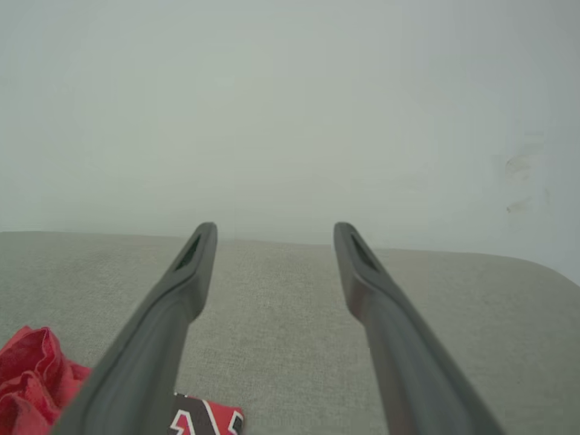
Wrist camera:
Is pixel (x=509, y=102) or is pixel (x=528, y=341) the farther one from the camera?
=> Pixel (x=509, y=102).
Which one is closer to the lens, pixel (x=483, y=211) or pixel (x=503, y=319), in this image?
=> Pixel (x=503, y=319), by the look of it.
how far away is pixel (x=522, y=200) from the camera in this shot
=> The depth is 58.7cm.
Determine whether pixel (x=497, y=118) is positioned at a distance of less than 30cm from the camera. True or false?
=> false
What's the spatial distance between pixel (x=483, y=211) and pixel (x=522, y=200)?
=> Approximately 7.0cm.
